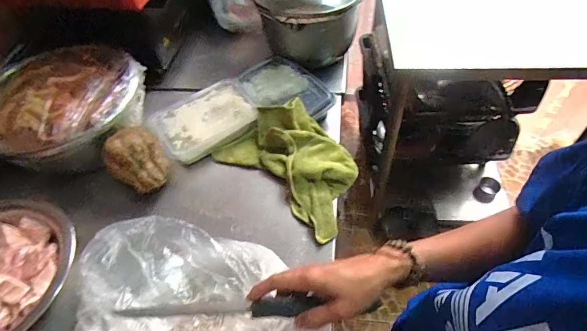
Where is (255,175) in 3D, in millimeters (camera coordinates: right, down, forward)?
(-69, 19, 653)

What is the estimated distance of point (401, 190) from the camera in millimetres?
1529

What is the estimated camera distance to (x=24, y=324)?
482 mm

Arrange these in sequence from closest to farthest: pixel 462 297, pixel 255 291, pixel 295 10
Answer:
1. pixel 462 297
2. pixel 255 291
3. pixel 295 10

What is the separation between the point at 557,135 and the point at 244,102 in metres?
1.617

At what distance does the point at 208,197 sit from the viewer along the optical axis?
63.9cm

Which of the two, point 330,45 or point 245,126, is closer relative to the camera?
point 245,126

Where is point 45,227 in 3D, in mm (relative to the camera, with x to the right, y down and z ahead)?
(-385, 97, 559)

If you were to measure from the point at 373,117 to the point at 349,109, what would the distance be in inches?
11.82

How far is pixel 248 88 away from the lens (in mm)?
739

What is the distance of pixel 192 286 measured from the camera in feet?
1.779

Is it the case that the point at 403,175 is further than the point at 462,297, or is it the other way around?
the point at 403,175

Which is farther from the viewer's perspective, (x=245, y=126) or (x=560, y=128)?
(x=560, y=128)

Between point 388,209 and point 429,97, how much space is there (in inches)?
17.28

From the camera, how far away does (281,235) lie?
58.0cm

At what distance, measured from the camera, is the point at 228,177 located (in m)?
0.662

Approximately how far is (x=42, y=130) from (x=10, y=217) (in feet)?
0.468

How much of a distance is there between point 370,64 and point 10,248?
1160mm

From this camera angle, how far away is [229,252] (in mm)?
532

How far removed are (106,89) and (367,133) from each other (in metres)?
1.025

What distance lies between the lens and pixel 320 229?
1.880 feet

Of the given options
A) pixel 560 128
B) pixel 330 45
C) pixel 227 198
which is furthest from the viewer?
pixel 560 128

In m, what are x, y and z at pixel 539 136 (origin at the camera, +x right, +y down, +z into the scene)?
(1.141, -0.136, 1.670)
